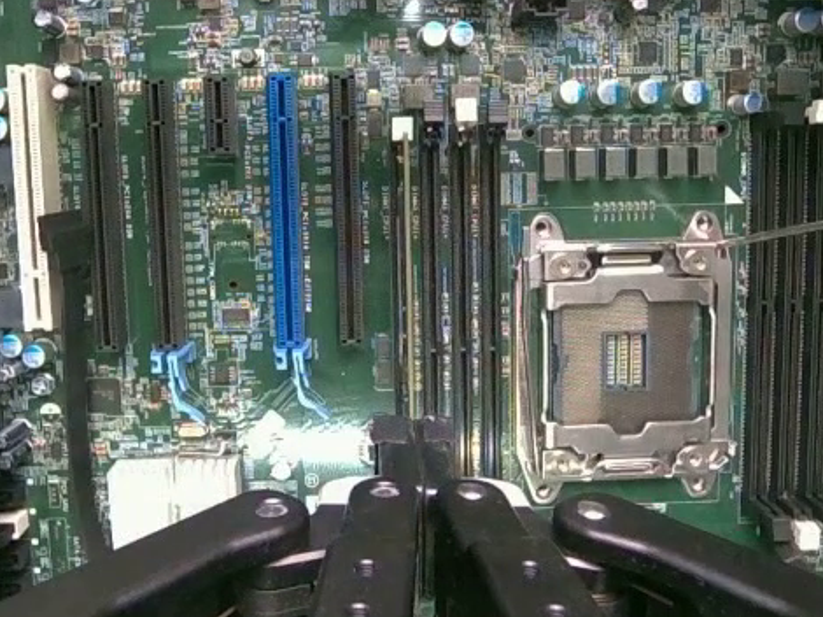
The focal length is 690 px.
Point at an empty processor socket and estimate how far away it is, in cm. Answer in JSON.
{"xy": [629, 356], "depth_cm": 24.1}
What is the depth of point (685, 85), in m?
0.227
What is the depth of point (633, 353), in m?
0.241
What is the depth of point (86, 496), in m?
0.242
